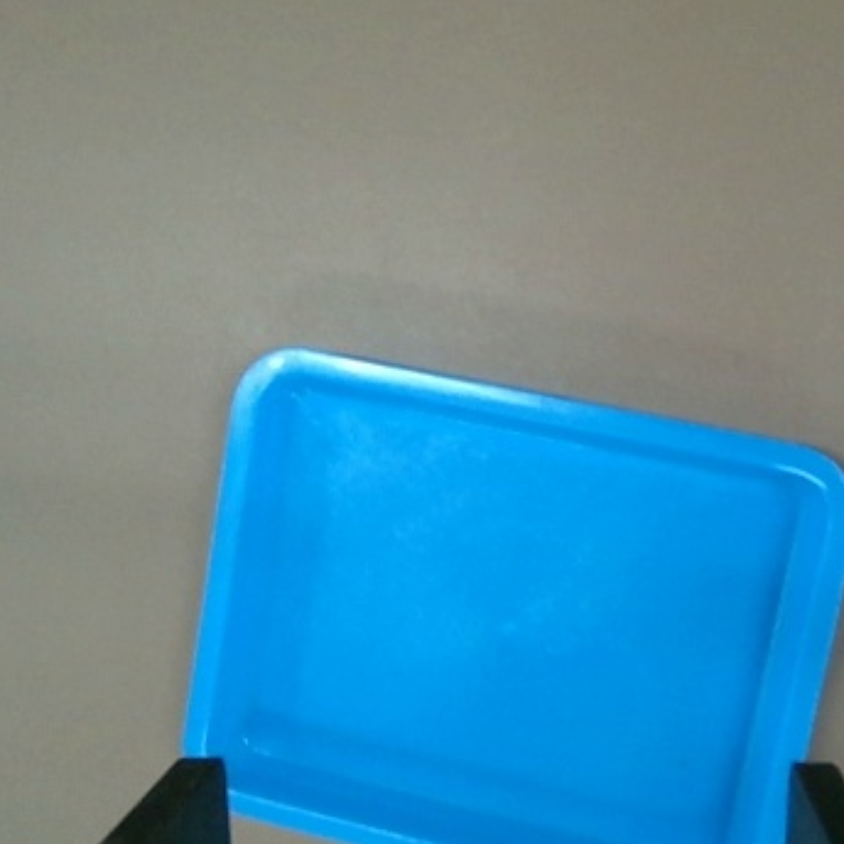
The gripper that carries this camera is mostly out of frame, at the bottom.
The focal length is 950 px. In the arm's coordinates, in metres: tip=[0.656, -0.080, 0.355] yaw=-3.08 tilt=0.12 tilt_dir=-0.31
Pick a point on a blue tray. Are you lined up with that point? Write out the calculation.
Blue tray: pixel (518, 626)
Going straight down, the gripper lands at: (624, 538)
Error right in the image ≈ -0.060 m
Error up in the image ≈ -0.049 m
Image right, in the arm's axes = (cos(yaw), sin(yaw)) = (cos(-3.08), sin(-3.08)) = (-0.998, -0.062)
Image up, in the arm's axes = (-sin(yaw), cos(yaw)) = (0.062, -0.998)
Move = error right × image right + error up × image up = -0.060 × (-0.998, -0.062) + (-0.049) × (0.062, -0.998) = (0.057, 0.053) m
New position = tip + move = (0.656, -0.080) + (0.057, 0.053) = (0.713, -0.027) m
Distance to move = √(0.057² + 0.053²) = 0.078 m
Lined up (within 0.02 m)? 0.078 ≥ 0.02, so no
